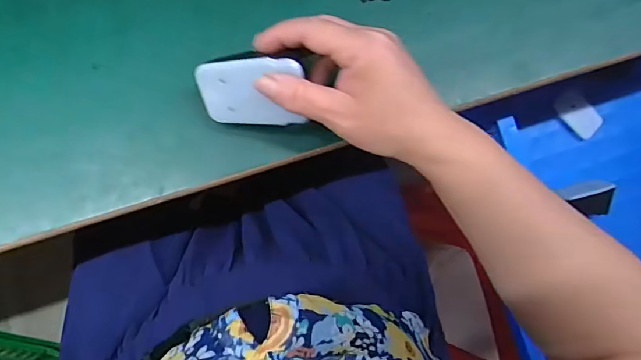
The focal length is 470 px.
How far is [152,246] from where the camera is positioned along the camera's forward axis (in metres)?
0.48

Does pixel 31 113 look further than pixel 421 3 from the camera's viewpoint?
No

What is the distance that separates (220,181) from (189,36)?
0.351 ft

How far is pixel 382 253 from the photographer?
0.48 metres

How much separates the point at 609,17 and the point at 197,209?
593mm

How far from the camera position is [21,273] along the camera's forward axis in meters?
0.97

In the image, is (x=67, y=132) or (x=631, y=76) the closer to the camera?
(x=67, y=132)

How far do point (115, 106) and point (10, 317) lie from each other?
877mm

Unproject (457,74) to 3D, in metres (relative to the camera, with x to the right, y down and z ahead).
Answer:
(0.103, -0.080, 0.359)

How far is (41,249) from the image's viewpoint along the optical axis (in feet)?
3.25

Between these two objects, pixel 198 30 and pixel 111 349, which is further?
pixel 111 349

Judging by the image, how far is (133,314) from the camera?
1.408 ft

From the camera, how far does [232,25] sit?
0.34 m

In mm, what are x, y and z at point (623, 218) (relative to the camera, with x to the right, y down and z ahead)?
(475, 61, 759)

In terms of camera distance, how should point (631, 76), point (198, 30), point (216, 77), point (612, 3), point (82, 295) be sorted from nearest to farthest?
point (216, 77), point (198, 30), point (612, 3), point (82, 295), point (631, 76)

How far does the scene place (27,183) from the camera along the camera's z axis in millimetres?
309

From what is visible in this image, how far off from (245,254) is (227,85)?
212 millimetres

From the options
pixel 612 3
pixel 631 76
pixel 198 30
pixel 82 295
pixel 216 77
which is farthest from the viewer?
pixel 631 76

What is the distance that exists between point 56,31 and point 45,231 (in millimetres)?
138

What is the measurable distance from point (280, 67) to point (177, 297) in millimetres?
254

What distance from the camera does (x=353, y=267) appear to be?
44.9 centimetres

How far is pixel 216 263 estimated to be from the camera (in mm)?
453

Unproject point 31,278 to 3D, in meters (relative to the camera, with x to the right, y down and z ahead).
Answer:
(-0.623, 0.212, 0.979)
